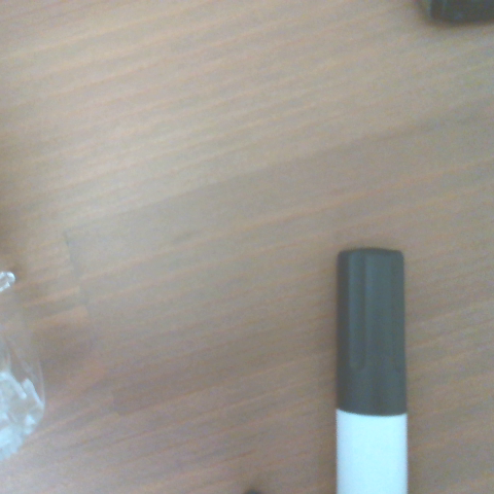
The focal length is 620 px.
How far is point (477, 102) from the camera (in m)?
0.148
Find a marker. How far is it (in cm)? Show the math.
Pixel: (373, 467)
Edge pixels: (337, 371), (404, 371)
Span in pixels = 404 - 337 = 67 px
Actual span ≈ 1.4 cm
Distance = focal length * actual span / span in pixels = 620 * 1.4 / 67 = 13.0 cm
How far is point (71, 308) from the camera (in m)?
0.146
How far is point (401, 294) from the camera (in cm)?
13.7
